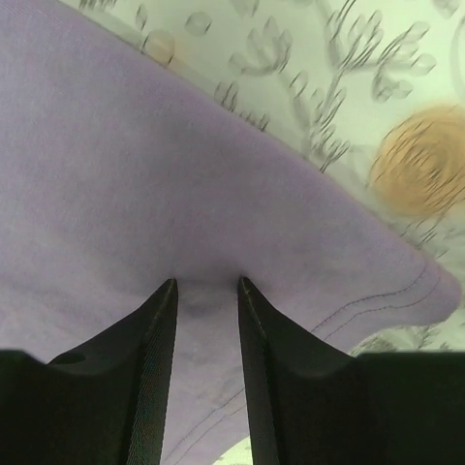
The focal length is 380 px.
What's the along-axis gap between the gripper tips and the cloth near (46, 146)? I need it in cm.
2.0 centimetres
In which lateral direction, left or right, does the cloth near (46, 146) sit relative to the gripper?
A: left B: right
A
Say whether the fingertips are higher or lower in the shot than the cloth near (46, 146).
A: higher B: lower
B
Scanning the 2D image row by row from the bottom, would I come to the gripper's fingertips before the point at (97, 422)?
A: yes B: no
B
